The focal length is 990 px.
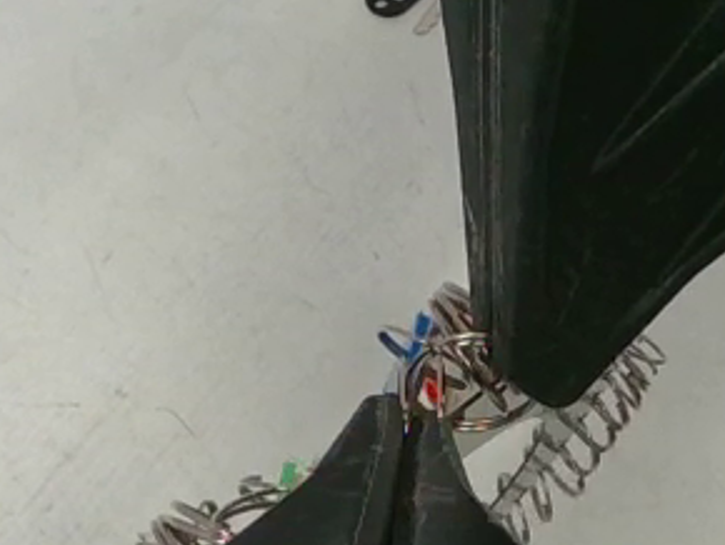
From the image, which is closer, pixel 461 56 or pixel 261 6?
pixel 461 56

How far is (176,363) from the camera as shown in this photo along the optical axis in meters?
0.389

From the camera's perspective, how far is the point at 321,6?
1.546 ft

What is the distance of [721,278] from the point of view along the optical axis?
0.409m

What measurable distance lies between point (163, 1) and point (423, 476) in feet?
1.319

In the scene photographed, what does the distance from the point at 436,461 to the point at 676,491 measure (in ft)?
0.928

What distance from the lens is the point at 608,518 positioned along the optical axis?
14.29 inches

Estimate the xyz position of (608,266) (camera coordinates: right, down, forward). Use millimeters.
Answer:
(34, -1, 133)

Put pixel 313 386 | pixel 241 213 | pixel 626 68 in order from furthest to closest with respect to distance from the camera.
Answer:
pixel 241 213
pixel 313 386
pixel 626 68

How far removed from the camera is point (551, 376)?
140 mm

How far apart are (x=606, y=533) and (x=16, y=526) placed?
216mm

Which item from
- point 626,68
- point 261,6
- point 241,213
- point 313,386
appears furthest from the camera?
point 261,6

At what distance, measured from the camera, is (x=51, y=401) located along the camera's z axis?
38.2 centimetres

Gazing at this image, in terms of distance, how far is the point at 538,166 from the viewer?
0.124m

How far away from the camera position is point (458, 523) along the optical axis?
95 millimetres

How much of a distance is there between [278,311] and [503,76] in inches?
11.19

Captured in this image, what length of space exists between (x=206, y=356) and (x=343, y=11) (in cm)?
18.3

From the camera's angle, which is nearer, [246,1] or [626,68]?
[626,68]

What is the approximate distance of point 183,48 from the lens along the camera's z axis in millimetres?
459

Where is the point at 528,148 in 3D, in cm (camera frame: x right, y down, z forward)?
(2.1, -1.5, 12.3)

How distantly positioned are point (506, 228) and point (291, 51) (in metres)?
0.346

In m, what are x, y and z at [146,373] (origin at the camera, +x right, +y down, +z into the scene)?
(-0.083, 0.040, 0.387)

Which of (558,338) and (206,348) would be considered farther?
(206,348)
